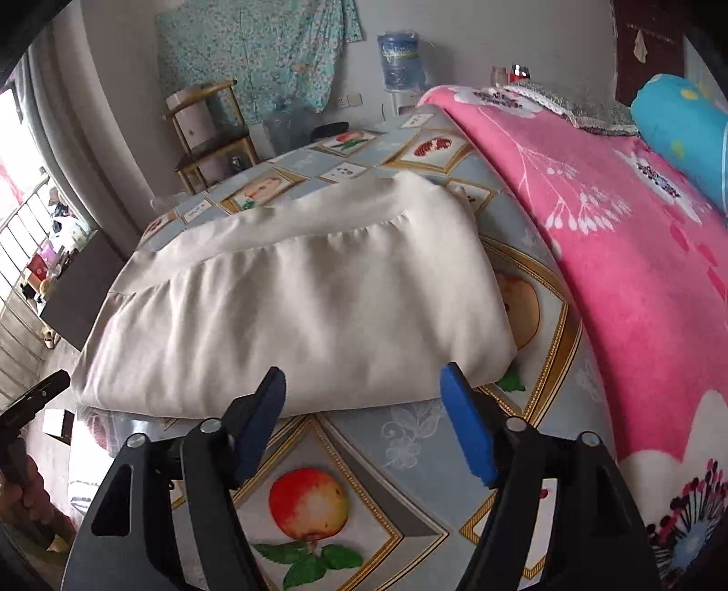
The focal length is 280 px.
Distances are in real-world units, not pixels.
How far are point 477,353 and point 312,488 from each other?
0.455ft

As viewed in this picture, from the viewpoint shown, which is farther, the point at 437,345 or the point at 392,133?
the point at 392,133

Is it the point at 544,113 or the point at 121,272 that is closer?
the point at 121,272

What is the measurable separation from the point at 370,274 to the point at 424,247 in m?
0.05

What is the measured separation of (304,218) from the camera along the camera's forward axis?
29.2 centimetres

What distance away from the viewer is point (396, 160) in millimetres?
396

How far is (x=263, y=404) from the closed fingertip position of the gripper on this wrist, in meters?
0.06

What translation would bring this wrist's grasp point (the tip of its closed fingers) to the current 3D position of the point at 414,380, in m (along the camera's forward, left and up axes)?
(0.034, -0.032, -0.011)

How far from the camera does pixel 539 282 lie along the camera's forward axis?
0.645 feet

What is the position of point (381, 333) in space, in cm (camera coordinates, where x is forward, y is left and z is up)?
(18.1, -1.4, -2.0)

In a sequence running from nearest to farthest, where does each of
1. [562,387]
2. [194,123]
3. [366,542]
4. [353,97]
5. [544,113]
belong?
[366,542], [562,387], [544,113], [194,123], [353,97]

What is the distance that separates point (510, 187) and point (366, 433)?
331mm

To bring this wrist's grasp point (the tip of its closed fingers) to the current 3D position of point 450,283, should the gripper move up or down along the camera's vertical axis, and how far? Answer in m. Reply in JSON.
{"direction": "up", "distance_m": 0.049}

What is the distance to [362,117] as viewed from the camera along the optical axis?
1.61m

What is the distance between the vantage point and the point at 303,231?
28.2 centimetres

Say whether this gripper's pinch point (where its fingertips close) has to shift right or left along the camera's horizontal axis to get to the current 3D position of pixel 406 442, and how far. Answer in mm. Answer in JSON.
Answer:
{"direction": "right", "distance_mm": 29}

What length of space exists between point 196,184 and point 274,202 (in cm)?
139.4

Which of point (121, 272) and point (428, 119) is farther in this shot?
point (428, 119)

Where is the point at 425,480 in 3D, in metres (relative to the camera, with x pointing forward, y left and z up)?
(0.146, -0.041, -0.112)

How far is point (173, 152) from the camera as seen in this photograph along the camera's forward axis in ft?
4.37

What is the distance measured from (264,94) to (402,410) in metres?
1.97

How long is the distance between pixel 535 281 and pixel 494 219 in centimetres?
8.3

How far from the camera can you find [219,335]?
0.657 feet

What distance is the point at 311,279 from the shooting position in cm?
21.9

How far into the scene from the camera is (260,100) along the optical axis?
55.29 inches

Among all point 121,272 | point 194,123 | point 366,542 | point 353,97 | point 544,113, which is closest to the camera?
point 366,542

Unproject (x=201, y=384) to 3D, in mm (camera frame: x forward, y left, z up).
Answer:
(180, 118, -62)
